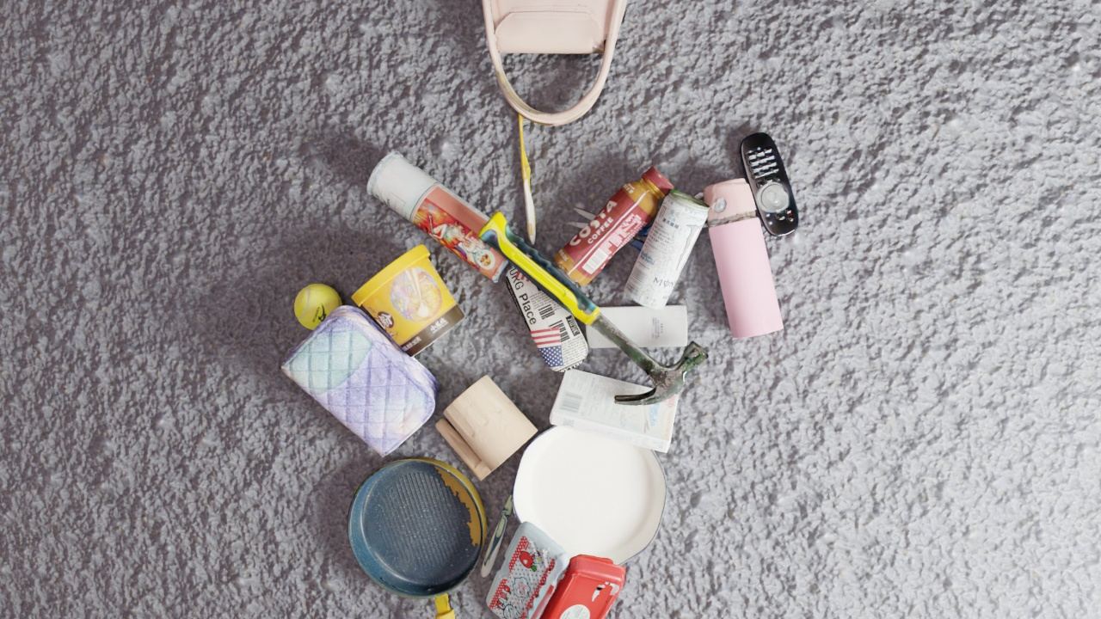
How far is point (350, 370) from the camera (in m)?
1.03
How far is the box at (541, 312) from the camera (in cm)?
106.6
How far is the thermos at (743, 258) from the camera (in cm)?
101.3
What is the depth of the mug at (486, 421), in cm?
107.6
